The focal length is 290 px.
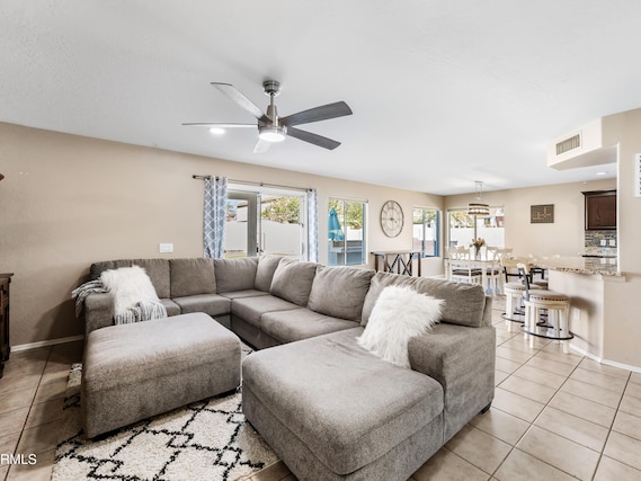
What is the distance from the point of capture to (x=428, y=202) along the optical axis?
819 cm

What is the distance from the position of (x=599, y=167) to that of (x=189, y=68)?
6377 millimetres

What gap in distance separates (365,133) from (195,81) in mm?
1925

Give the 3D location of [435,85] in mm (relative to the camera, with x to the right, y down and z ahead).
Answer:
(917, -1245, 2343)

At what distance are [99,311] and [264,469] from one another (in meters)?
2.13

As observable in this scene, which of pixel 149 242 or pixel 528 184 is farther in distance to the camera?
pixel 528 184

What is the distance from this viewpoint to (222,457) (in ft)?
5.26

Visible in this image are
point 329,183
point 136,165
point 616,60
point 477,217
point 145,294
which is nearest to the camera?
point 616,60

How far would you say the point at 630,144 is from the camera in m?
2.83

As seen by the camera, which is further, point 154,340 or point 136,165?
point 136,165

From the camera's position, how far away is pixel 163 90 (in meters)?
2.41

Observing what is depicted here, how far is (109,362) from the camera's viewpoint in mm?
1770

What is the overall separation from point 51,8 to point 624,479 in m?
3.88

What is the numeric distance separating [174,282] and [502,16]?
3.92m

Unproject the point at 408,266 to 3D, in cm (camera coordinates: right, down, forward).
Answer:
(220, 65, 734)

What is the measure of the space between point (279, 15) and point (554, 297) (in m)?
3.70

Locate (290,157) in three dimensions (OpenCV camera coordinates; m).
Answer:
(-0.47, -1.28, 4.46)

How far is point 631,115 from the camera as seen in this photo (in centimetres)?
281

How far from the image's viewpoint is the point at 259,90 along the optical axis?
2.39 meters

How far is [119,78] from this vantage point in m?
2.22

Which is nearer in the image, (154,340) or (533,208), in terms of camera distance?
(154,340)

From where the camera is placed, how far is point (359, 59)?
78.6 inches

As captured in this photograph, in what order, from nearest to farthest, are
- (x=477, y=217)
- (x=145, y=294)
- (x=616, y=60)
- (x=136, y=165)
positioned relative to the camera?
1. (x=616, y=60)
2. (x=145, y=294)
3. (x=136, y=165)
4. (x=477, y=217)
